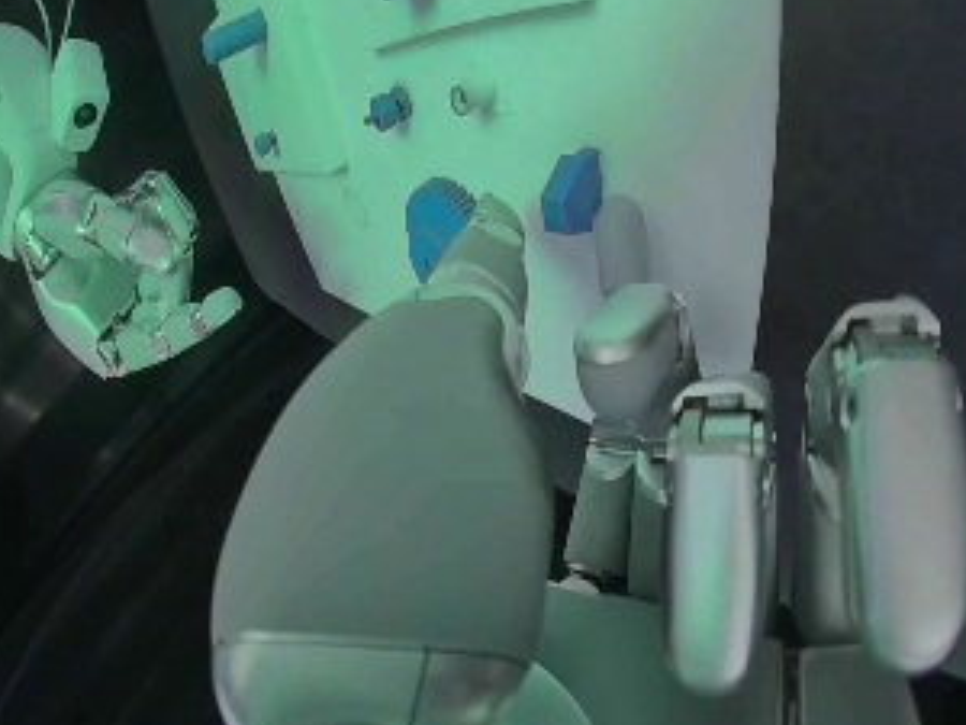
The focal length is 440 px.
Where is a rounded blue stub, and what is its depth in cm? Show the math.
Position in the image: (439, 207)
Edge pixels: (410, 249), (455, 186)
Span in the image = √((455 - 410)² + (249 - 186)²) = 77 px
Physical span ≈ 3.7 cm
Depth = focal length × physical span / span in the image = 440 × 3.7 / 77 = 21.1 cm
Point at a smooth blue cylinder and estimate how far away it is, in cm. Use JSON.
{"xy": [246, 30], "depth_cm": 19.4}
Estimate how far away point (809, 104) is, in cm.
10.3
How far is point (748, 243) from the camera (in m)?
0.136
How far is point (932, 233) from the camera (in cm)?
9.7
